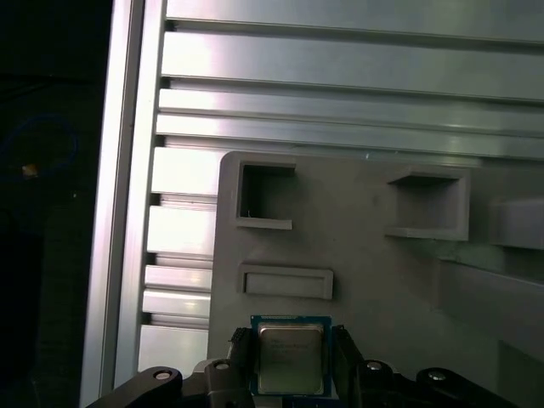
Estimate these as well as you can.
Question: Say how far the cpu near <289, 358> is from the raised bar near <286, 281>. I need it in metres. Digits only.
Answer: 0.064

Question: how far away is the cpu near <289, 358> from the camera in this shot
I need it in metres. Digits only.
Answer: 0.146

Question: Give me the range from the camera to the spot at <309, 368>. I need it in metres. Digits only.
Answer: 0.146

Question: What is the distance between the spot at <87, 113> and the spot at <282, 148>, measured point to point, in metres? Digits only.
Answer: 1.107

Question: The raised bar near <286, 281> nearer to the lens than the spot at <87, 113>?
Answer: yes

